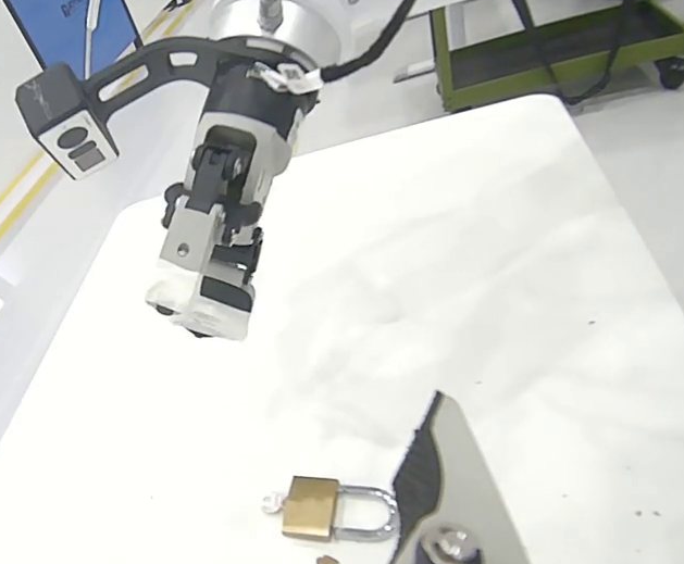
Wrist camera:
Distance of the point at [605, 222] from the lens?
About 0.53m

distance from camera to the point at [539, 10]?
About 2.49m

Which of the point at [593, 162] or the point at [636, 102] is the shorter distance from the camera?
The point at [593, 162]

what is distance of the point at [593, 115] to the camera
About 1.86m

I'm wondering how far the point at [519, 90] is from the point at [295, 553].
About 1.80m

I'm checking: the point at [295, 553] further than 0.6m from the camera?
No

